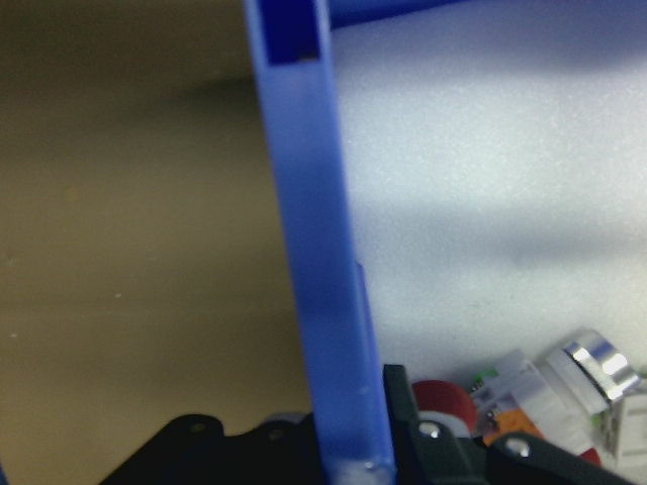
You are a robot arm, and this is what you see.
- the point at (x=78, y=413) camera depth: 259 millimeters.
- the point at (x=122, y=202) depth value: 226 millimeters.
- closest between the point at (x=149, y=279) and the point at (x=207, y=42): The point at (x=207, y=42).
